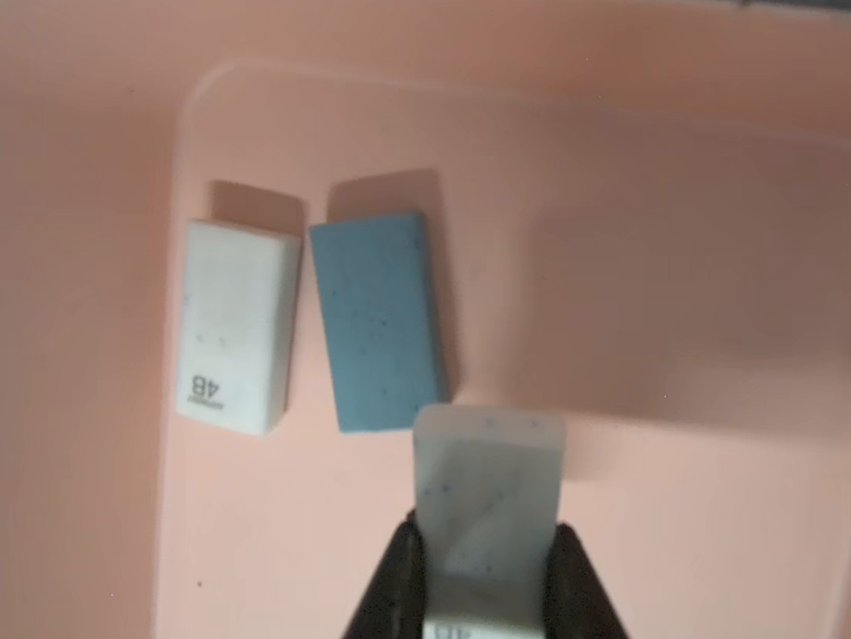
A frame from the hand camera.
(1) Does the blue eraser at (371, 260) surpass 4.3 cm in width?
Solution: no
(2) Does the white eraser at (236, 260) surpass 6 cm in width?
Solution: no
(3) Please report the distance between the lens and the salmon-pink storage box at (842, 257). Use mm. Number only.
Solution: 112
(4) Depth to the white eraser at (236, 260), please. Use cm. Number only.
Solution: 12.1
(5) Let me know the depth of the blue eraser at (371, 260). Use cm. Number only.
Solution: 11.6
